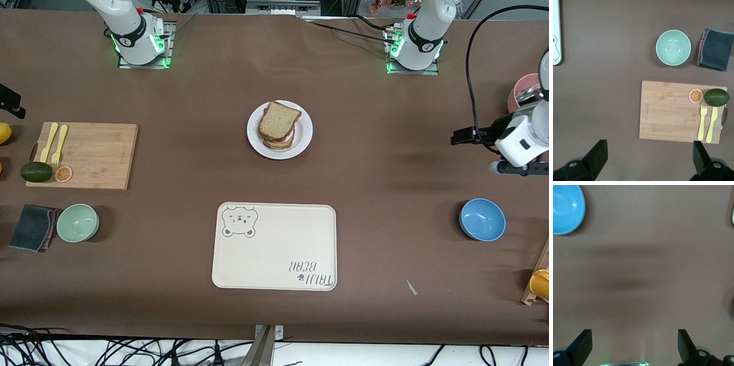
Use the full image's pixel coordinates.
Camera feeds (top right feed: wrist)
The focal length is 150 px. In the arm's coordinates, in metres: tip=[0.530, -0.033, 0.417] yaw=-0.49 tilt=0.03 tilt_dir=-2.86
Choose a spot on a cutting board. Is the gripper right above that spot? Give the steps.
Cutting board: pixel (668, 113)
Going straight down, the gripper lands at: (659, 92)
Gap right in the picture ≈ 0.032 m
Gap up in the picture ≈ -0.087 m
Picture right, in the arm's axes = (cos(yaw), sin(yaw)) = (cos(-0.49), sin(-0.49)) = (0.882, -0.471)
Picture up, in the arm's axes = (-sin(yaw), cos(yaw)) = (0.471, 0.882)
Move = gap right × picture right + gap up × picture up = 0.032 × (0.882, -0.471) + (-0.087) × (0.471, 0.882) = (-0.013, -0.092) m
New position = tip + move = (0.530, -0.033) + (-0.013, -0.092) = (0.517, -0.125) m
Distance to move = √((-0.013)² + (-0.092)²) = 0.093 m
Lined up (within 0.02 m)? 0.093 ≥ 0.02, so no
